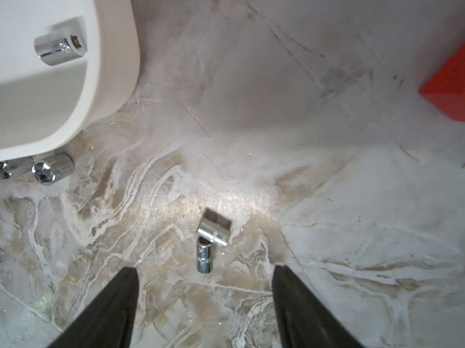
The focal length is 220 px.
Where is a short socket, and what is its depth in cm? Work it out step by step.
Location: (205, 247)
Opposite edges: (204, 238), (204, 273)
Span in pixels = 273 - 238 = 35 px
True span: about 2.7 cm
Distance from the camera = focal length * true span / span in pixels = 220 * 2.7 / 35 = 17.0 cm
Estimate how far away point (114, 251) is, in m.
0.199
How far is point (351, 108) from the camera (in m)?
0.136
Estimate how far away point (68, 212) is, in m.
0.196
